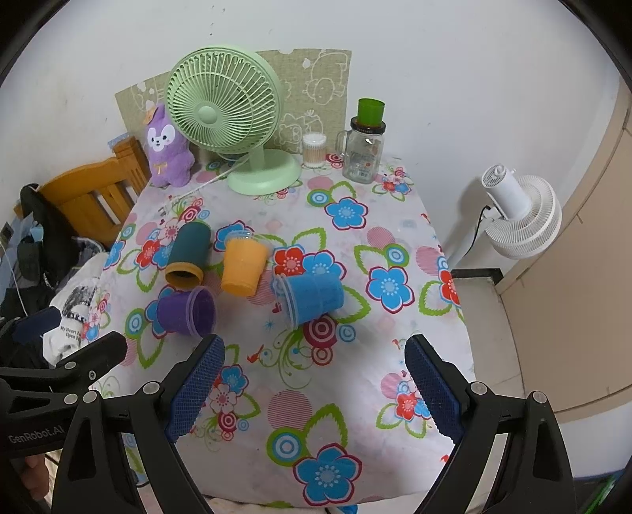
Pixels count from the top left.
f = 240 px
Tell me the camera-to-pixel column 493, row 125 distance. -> It's roughly 47.3 cm from the lens.
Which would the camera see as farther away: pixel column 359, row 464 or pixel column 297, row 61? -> Looks like pixel column 297, row 61.
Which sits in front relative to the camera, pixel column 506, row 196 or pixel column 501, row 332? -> Closer: pixel column 506, row 196
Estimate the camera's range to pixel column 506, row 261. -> The depth is 106.5 cm.
